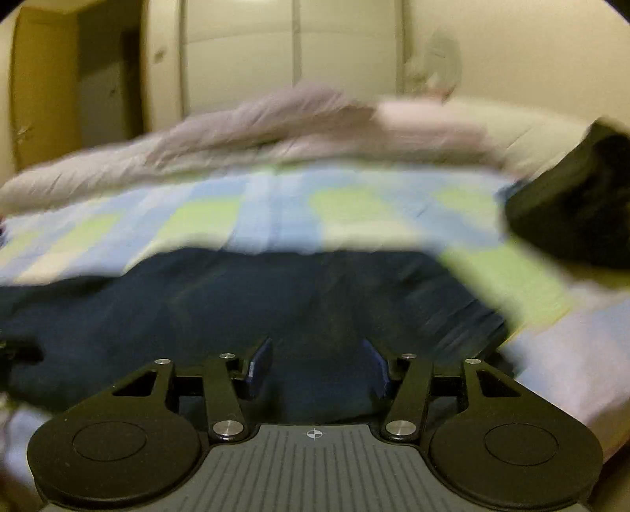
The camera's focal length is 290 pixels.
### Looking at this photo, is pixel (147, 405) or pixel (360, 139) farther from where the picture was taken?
pixel (360, 139)

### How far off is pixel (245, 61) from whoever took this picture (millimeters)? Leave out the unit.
2106

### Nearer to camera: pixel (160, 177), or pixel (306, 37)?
pixel (160, 177)

